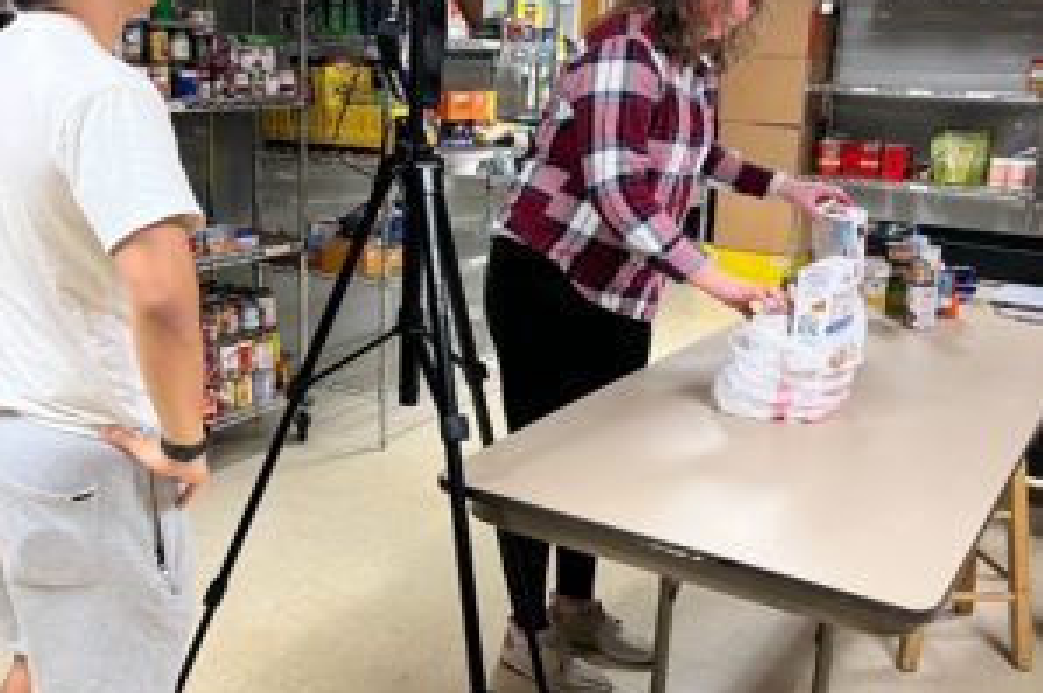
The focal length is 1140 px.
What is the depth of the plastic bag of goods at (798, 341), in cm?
186.8
